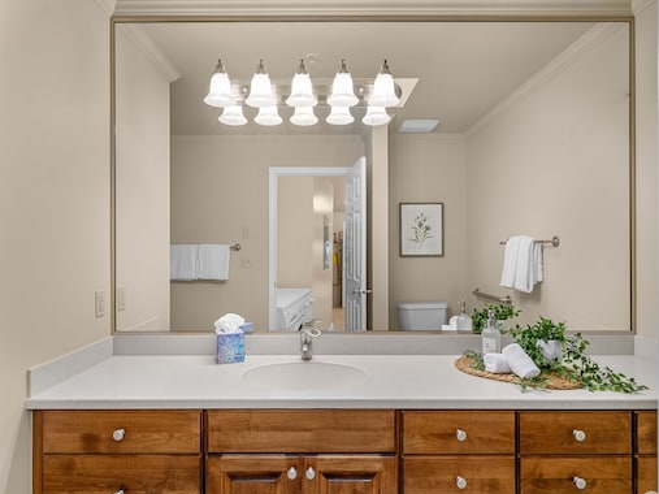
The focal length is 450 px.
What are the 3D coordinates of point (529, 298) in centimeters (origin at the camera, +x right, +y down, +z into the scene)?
(87, 22, 196)

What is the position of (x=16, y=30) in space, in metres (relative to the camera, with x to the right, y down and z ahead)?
(-0.90, -0.62, 1.26)

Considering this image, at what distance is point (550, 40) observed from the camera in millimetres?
1940

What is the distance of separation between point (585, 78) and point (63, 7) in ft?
6.74

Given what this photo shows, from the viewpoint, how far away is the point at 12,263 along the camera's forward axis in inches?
48.9

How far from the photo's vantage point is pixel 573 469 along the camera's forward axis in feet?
4.46

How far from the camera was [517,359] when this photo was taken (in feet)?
5.14

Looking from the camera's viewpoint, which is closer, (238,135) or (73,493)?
(73,493)

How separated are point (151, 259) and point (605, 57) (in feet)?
7.03

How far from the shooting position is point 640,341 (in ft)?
6.17

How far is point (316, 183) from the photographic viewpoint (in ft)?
6.43

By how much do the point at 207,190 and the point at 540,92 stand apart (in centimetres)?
151

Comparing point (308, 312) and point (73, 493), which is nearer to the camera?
point (73, 493)

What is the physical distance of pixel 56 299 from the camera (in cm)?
146

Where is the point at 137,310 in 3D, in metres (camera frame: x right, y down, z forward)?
(-0.84, 0.28, 1.94)

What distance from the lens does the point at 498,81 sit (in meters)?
1.98

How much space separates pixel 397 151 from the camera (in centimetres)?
196

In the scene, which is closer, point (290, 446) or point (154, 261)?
point (290, 446)

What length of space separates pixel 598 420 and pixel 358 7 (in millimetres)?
1769

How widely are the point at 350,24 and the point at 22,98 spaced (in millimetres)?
1262

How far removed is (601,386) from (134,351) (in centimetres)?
176
